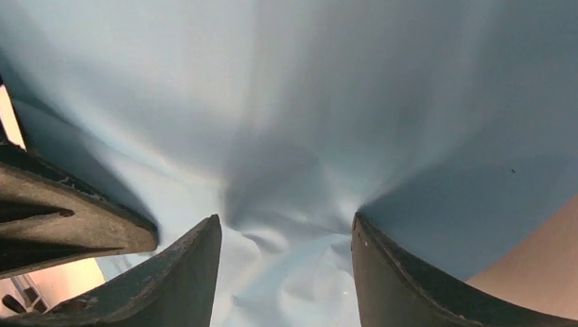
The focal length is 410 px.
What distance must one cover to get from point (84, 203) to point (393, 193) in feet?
0.380

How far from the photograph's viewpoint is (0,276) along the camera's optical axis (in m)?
0.159

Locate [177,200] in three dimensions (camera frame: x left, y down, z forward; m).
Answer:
(0.047, 0.016, 0.172)

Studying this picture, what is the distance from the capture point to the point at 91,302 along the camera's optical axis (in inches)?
2.91

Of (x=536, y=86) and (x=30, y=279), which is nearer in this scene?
(x=536, y=86)

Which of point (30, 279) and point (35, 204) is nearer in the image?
point (35, 204)

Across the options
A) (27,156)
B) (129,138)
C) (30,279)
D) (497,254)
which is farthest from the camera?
(30,279)

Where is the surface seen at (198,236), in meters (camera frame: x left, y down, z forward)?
(0.027, 0.022, 0.119)

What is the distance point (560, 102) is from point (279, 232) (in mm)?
104

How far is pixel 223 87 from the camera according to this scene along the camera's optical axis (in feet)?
0.484

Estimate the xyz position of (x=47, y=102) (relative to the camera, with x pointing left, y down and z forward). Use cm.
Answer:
(10.6, -2.7, 17.9)

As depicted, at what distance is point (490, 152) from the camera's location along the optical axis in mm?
114

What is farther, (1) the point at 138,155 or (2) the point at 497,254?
(1) the point at 138,155

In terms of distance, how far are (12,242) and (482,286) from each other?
178 millimetres

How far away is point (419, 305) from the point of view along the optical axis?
7.5 centimetres

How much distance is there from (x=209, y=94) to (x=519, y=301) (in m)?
0.122

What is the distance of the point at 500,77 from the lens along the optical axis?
0.107m

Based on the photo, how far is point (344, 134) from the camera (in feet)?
0.449

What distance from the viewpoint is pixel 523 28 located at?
101 millimetres

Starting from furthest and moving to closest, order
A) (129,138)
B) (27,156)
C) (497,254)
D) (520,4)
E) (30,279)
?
1. (30,279)
2. (129,138)
3. (27,156)
4. (497,254)
5. (520,4)

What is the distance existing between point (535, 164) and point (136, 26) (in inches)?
5.51

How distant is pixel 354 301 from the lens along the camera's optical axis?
6.16 inches

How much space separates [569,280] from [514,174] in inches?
1.26
